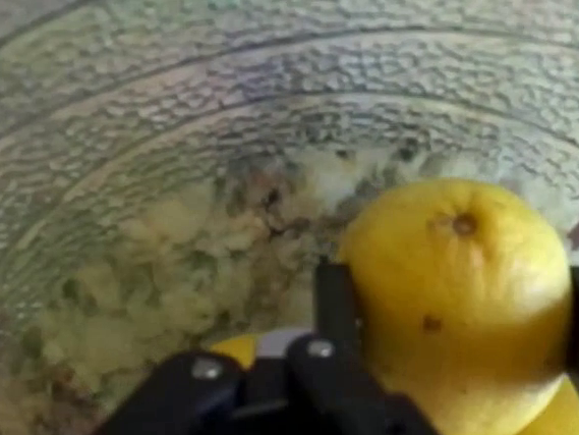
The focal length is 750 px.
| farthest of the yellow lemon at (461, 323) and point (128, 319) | Point (128, 319). |
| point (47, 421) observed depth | 22.1 centimetres. |
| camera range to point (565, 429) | 16.7 centimetres. |
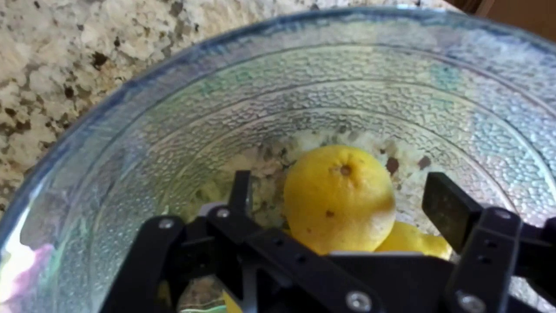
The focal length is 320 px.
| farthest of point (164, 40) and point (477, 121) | Point (164, 40). |
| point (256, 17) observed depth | 19.3 centimetres. |
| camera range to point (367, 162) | 15.4 centimetres. |
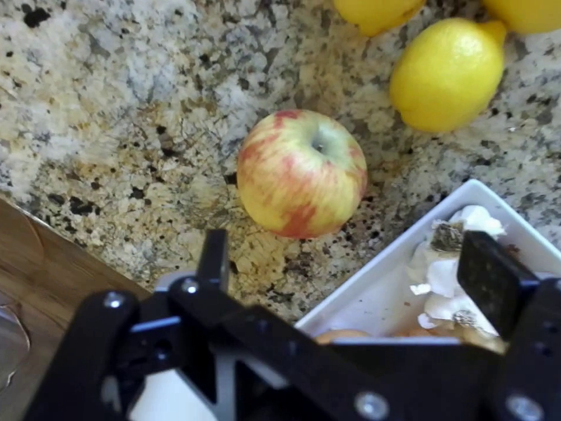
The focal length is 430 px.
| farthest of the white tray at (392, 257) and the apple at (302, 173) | The white tray. |
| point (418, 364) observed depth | 9.0 centimetres. |
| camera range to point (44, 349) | 182.5 centimetres. |
